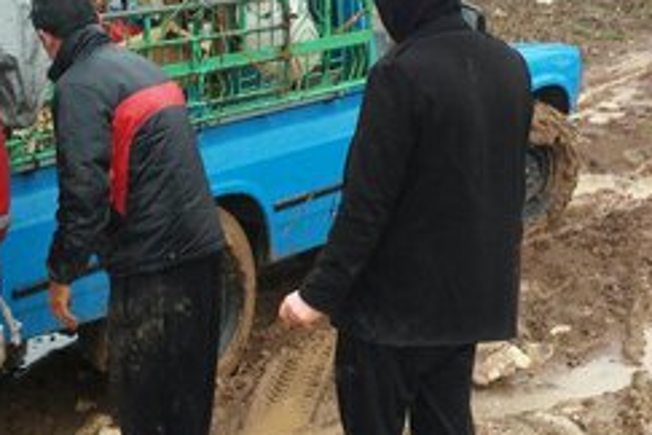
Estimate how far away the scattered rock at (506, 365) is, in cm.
599.2
